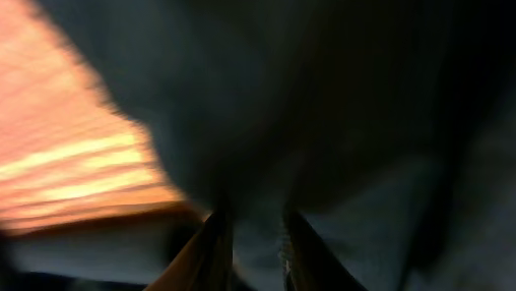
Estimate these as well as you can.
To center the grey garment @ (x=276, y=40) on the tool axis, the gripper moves 0.6 centimeters right and 4.9 centimeters up.
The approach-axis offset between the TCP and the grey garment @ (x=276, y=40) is 2.2 centimeters.
